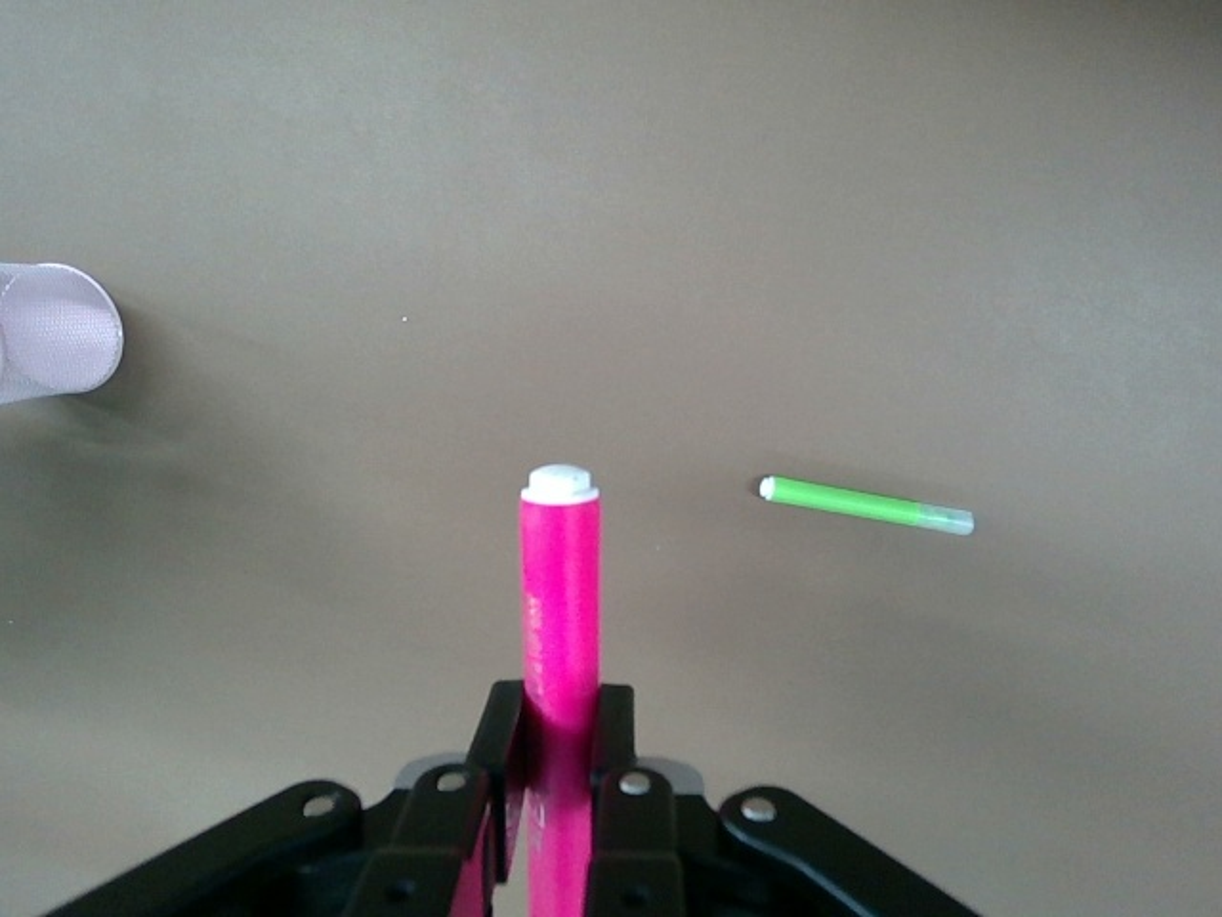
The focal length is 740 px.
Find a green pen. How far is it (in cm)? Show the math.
Location: (871, 509)
Opposite edges: (757, 485), (975, 525)
Size in pixels = sqrt((975 - 757)**2 + (525 - 485)**2) = 222 px
Physical size ~ 13.9 cm
Distance from the camera = focal length * physical size / size in pixels = 740 * 13.9 / 222 = 46.3 cm
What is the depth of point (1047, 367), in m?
0.443
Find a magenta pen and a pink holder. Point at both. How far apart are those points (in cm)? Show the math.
Magenta pen: pixel (560, 612), depth ~ 14.2 cm
Pink holder: pixel (56, 331), depth ~ 43.4 cm
Gap across the image ~ 33.8 cm
Depth gap = 43.4 - 14.2 = 29.2 cm
Distance = sqrt(gap across the image**2 + depth gap**2) = sqrt(33.8**2 + 29.2**2) = 44.7 cm
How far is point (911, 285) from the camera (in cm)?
43.7
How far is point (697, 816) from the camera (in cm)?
11.6
